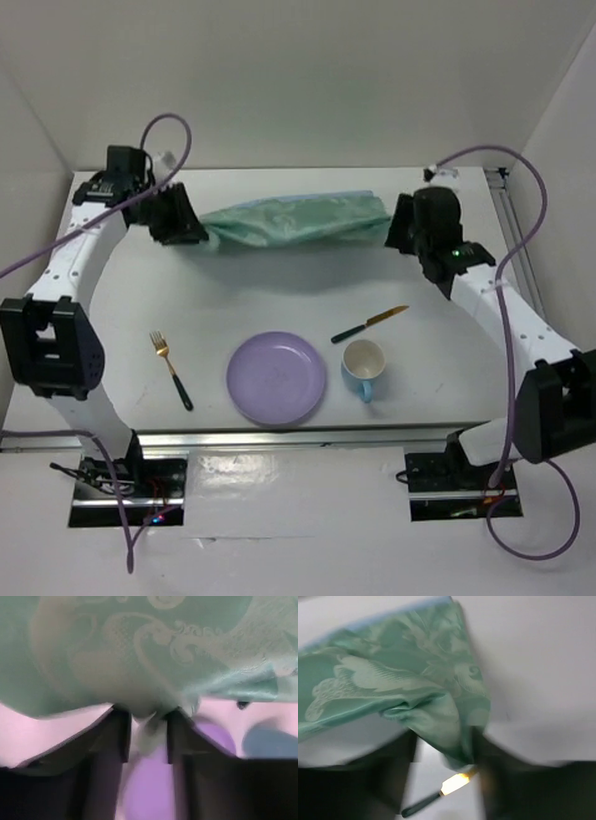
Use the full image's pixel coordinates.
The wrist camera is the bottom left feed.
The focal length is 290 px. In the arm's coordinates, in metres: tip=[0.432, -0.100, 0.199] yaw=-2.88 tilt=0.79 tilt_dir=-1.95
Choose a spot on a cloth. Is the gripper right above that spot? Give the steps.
Cloth: pixel (143, 607)
Going straight down, the gripper lands at: (146, 710)
Gap right in the image ≈ 0.007 m
Gap up in the image ≈ 0.050 m
Image right, in the arm's axes = (cos(yaw), sin(yaw)) = (cos(-2.88), sin(-2.88)) = (-0.966, -0.259)
Image up, in the arm's axes = (-sin(yaw), cos(yaw)) = (0.259, -0.966)
Move = gap right × image right + gap up × image up = 0.007 × (-0.966, -0.259) + 0.050 × (0.259, -0.966) = (0.006, -0.050) m
Goal = tip + move = (0.432, -0.100) + (0.006, -0.050) = (0.438, -0.150) m
Length of the move = √(0.006² + (-0.050)²) = 0.050 m
Lined up (within 0.02 m)? 0.050 ≥ 0.02, so no
